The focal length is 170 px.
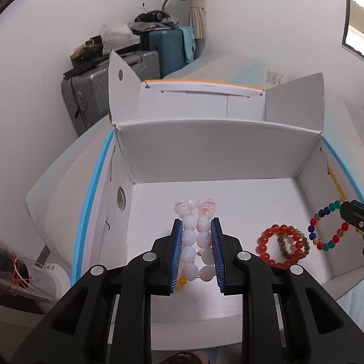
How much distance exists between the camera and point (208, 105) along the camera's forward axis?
41.0 centimetres

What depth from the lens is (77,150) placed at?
1.300ft

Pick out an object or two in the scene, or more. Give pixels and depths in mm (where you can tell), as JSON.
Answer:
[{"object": "red bead bracelet", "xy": [280, 246]}, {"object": "pink-and-white bead bracelet", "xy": [197, 241]}, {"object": "open white box", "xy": [217, 145], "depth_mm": 242}, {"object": "brown bead bracelet", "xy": [295, 244]}]

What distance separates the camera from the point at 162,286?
0.06 meters

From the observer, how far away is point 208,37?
2.975 ft

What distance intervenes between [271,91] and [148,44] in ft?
2.32

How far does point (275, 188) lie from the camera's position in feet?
0.94

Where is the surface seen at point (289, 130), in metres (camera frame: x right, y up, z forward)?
(0.162, 0.079, 0.218)

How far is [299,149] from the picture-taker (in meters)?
0.24

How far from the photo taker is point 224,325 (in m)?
0.15

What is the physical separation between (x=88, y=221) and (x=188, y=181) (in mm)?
194

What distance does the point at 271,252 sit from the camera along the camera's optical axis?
0.697 feet

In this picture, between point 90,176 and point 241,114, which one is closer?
point 90,176

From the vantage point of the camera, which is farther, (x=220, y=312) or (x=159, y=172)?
(x=159, y=172)

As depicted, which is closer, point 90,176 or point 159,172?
point 159,172

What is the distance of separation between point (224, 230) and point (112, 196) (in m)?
0.16

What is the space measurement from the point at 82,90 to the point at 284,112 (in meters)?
0.66

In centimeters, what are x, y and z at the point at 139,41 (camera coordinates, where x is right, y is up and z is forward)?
(-21.4, 65.2, 58.4)
